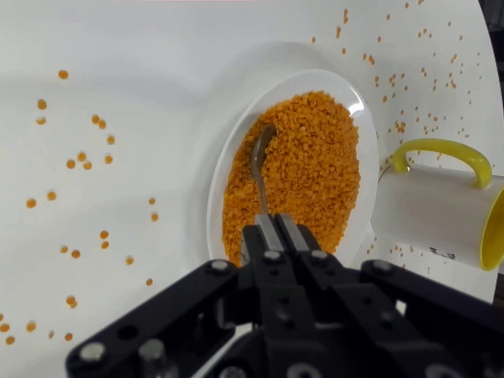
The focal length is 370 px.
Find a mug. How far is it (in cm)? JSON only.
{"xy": [449, 211], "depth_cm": 30.6}
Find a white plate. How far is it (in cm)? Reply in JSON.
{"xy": [310, 79], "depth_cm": 25.6}
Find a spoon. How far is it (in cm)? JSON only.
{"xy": [267, 133], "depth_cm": 24.6}
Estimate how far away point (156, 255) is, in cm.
23.0
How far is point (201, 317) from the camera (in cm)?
10.4
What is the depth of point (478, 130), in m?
0.48
